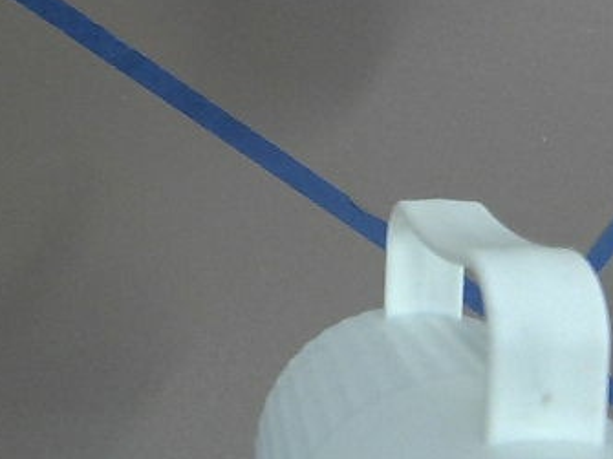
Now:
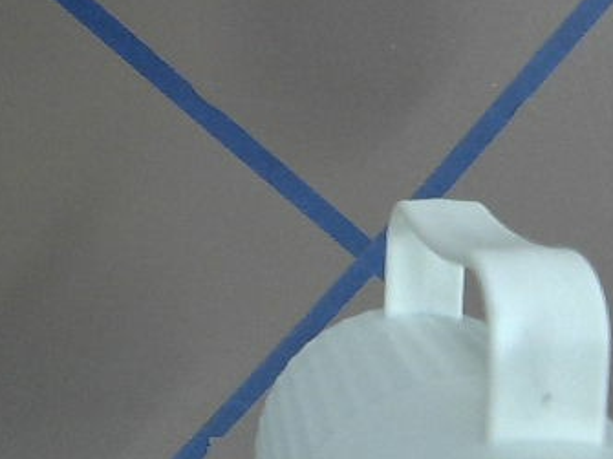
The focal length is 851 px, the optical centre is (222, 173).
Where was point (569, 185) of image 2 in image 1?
out of view
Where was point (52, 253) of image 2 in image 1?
[229, 370]
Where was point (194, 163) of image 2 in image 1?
[359, 271]
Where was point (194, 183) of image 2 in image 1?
[360, 290]
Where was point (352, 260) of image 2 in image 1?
hidden
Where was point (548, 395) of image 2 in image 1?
moved
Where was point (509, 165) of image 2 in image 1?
out of view
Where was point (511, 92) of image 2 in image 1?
out of view
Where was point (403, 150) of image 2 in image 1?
[558, 236]
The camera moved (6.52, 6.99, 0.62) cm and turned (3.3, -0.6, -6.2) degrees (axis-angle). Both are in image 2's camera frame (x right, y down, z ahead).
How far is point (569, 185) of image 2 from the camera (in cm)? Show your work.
In image 1: out of view, so can't triangulate
Depth: about 34.5 cm
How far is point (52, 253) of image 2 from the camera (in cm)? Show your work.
In image 1: (229, 370)
Lens distortion: small
Without the rotation = (229, 370) rotated by (-3.3, 0.6, 6.2) degrees = (214, 422)
Disparity in y = 422 - 253 = 169 px
Pixels from centre = 422 - 173 = 249 px
Depth = (focal length * move down - pixels from centre * move ahead) / disparity = (851 * 6.99 - 249 * 0.62) / 169 = (5948.49 - 154.38) / 169 = 5794.11 / 169 = 34.3 cm
